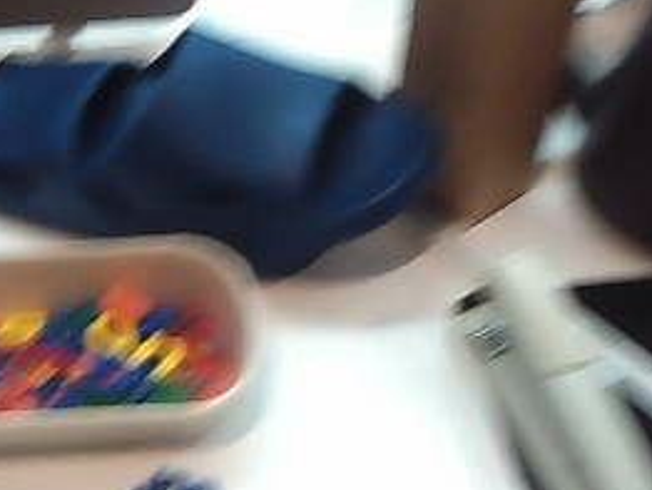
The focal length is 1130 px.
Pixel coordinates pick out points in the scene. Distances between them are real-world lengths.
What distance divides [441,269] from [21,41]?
34.8 cm

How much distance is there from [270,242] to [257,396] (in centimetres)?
8.5

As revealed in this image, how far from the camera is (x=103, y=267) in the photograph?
593 millimetres

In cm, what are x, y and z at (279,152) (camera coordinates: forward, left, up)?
(59.2, 2.4, 4.8)

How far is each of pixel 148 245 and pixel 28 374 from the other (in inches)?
3.65

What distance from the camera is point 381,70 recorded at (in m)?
0.795

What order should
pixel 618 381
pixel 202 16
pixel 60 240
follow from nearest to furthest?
pixel 618 381
pixel 60 240
pixel 202 16

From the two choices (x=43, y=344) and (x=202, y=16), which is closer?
(x=43, y=344)

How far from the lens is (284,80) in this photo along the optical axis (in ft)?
2.012

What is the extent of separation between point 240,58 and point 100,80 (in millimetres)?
92

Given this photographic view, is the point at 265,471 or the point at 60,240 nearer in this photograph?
the point at 265,471

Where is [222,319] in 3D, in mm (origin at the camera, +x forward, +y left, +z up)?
(591, 54, -39)

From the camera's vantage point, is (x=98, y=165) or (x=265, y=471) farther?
(x=98, y=165)

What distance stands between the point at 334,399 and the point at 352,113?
15.8 cm

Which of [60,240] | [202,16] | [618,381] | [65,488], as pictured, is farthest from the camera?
[202,16]

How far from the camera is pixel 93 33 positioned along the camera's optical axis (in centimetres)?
79.3

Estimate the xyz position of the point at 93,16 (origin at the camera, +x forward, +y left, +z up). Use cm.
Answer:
(75.6, 15.7, 15.6)

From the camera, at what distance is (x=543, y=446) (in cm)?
56.6

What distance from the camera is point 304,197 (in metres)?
0.591

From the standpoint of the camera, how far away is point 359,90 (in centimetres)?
63.1

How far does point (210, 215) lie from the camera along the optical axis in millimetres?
607

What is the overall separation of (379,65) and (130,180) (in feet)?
0.826

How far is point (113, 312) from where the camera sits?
1.933 feet
